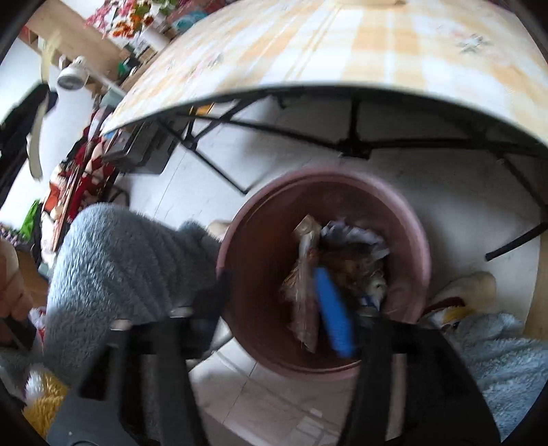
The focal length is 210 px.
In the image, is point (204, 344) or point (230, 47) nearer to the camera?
point (204, 344)

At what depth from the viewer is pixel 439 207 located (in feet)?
1.487

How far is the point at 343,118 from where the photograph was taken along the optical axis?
2.174 feet

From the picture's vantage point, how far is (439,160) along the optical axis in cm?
48.1

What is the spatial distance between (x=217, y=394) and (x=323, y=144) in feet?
2.805

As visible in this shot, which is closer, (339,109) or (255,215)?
(255,215)

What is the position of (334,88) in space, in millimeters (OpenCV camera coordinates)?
(34, -74, 99)

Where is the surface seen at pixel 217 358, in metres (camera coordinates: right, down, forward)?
(-0.204, 0.491, 0.614)

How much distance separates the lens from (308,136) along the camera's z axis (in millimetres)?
294

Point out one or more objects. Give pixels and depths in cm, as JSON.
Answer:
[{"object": "pink bin", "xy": [325, 173], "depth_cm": 25.8}]

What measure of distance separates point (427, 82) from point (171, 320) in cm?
16.4

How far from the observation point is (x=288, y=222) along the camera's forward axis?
34.2 centimetres

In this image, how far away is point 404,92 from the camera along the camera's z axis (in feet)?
0.255

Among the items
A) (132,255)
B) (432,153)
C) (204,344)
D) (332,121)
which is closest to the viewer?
(204,344)

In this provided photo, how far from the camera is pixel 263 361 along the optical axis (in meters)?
0.207

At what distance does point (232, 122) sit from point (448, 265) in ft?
1.968

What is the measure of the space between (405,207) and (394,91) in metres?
0.153

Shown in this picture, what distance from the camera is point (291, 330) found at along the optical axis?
303 millimetres
